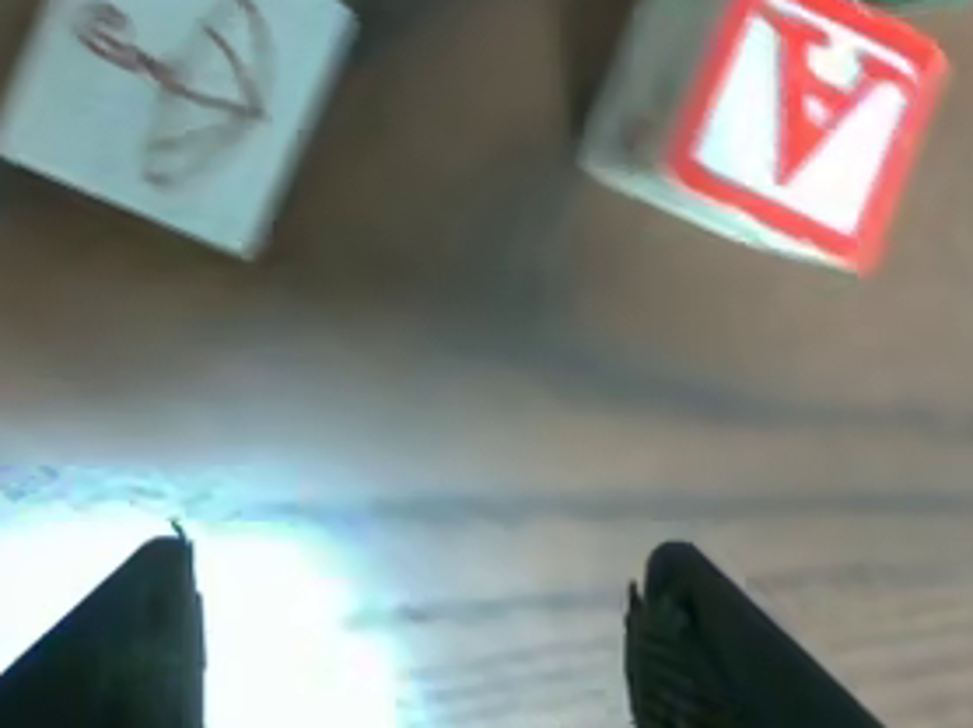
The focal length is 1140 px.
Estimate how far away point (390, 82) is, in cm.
15.6
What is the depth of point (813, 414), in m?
0.171
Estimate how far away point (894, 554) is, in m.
0.175
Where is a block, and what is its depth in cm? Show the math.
Pixel: (187, 43)
Opposite edges: (40, 19), (306, 134)
Size in the image = √((306 - 40)² + (134 - 19)²) = 290 px
Physical size ≈ 3.0 cm
Depth = focal length × physical size / size in the image = 1140 × 3.0 / 290 = 11.8 cm
